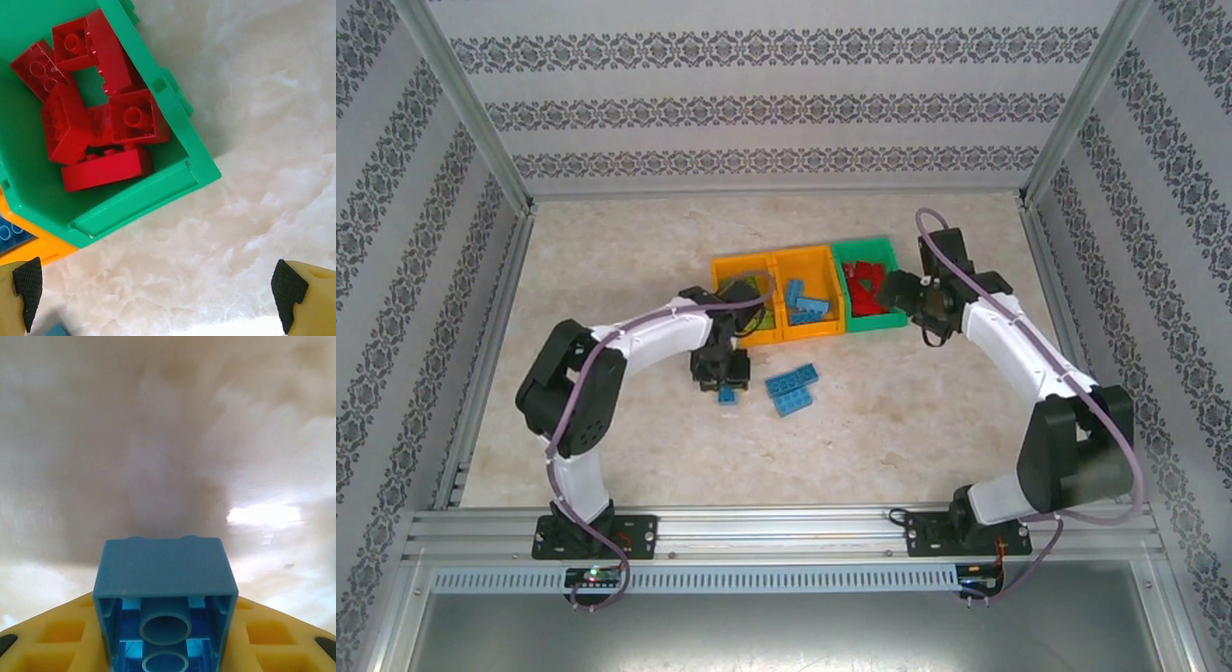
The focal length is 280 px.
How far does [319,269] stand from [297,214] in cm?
12.1

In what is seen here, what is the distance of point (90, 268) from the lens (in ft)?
0.791

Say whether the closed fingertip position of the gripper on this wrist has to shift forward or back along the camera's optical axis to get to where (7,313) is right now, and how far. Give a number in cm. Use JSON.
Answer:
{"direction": "back", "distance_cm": 2.0}

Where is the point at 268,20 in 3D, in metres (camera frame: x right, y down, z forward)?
(0.072, -0.106, 0.200)

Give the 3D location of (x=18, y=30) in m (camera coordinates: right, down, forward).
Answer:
(-0.113, -0.104, 0.202)

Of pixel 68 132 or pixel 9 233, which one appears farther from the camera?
pixel 9 233

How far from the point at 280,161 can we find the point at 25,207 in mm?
173

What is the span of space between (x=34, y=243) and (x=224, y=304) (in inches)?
5.99

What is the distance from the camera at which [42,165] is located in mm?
194

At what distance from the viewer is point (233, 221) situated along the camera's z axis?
0.682ft

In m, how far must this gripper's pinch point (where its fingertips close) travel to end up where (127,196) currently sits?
0.093

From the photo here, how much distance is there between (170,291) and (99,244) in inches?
2.89

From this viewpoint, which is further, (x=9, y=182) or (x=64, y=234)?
(x=64, y=234)

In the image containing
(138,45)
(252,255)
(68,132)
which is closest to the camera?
(138,45)

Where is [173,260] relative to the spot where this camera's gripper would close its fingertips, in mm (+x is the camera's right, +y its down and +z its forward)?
(9, 38, 128)

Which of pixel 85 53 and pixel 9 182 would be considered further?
pixel 85 53

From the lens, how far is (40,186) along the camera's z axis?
182 millimetres

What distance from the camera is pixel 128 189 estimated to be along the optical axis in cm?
18.1

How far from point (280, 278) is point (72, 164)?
0.159 m

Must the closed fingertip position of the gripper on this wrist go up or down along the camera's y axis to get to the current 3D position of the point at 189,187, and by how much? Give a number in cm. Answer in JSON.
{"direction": "up", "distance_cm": 2.4}

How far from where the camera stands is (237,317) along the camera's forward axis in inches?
8.18

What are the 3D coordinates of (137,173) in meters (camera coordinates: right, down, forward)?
(-0.021, 0.004, 0.190)

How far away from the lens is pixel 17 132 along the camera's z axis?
7.40 inches

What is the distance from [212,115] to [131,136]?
6.6 cm

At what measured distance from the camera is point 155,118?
17.6 centimetres

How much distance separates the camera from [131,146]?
0.194 metres

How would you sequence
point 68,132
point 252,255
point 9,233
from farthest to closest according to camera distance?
point 9,233 > point 252,255 > point 68,132
